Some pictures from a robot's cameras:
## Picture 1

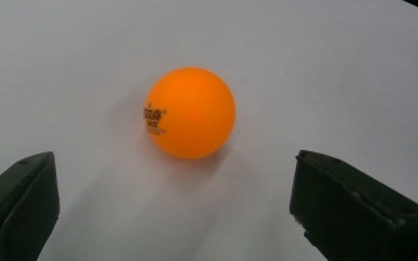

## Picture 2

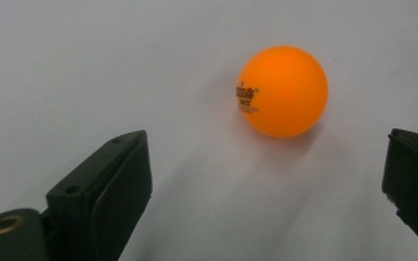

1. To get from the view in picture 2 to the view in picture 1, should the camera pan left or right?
right
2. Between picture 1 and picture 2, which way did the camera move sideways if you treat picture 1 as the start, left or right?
left
